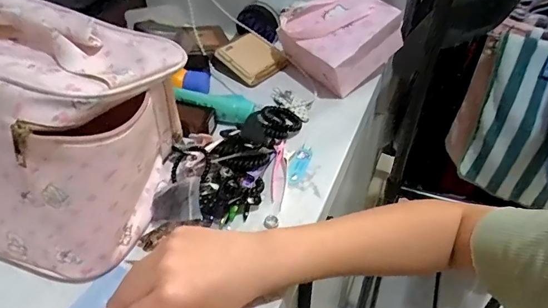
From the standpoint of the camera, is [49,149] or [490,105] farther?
[490,105]

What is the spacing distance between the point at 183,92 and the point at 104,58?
15.2 cm

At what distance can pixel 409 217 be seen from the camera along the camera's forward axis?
1.210ft

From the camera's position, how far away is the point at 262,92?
1.831ft

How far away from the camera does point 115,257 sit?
368 mm

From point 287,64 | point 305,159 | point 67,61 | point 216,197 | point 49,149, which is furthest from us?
point 287,64

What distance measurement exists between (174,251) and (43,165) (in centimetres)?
11.1

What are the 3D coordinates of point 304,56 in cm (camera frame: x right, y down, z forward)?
(4.1, -13.0, 55.1)

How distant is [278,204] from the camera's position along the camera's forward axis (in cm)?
42.3

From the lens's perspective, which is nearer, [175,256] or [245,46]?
[175,256]

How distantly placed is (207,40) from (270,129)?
268 mm

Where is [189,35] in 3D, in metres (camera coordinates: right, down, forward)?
(-0.124, -0.175, 0.627)

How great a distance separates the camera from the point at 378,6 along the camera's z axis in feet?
1.74

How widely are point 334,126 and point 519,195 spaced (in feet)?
2.01

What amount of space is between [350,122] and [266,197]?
18.2 centimetres

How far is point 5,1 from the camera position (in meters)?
0.35

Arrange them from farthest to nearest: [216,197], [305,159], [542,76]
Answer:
[542,76]
[305,159]
[216,197]

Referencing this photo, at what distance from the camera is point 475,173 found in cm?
93.5

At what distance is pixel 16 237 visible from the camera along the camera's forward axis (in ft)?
1.16

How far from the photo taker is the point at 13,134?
29.2 cm

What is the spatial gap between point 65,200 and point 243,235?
135 millimetres

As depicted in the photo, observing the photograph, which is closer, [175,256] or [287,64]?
[175,256]

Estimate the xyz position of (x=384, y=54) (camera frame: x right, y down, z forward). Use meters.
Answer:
(0.152, -0.136, 0.559)
